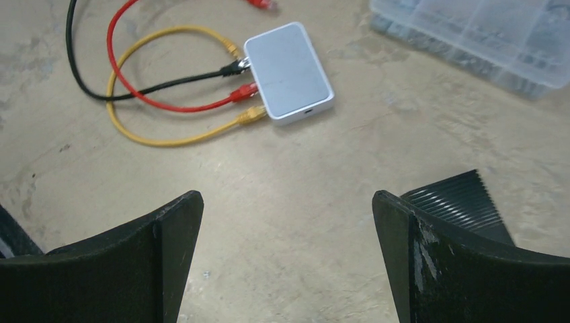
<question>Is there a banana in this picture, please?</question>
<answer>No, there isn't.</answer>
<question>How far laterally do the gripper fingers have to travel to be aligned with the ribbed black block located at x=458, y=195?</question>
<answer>14.8 centimeters to the right</answer>
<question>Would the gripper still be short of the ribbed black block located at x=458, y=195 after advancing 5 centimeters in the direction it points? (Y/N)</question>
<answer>Y</answer>
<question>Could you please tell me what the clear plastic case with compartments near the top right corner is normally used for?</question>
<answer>Storing and sorting small items.</answer>
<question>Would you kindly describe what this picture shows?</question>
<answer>Two dark gripper fingers reach in from the bottom over a worn grey surface with a small white box that has red, black and yellow cables plugged in, a ribbed black object and a clear plastic compartment case.</answer>
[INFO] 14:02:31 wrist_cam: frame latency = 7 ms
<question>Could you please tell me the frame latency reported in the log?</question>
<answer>The reported frame latency is 7 ms.</answer>
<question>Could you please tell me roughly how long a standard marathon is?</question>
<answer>About 42.2 kilometres.</answer>
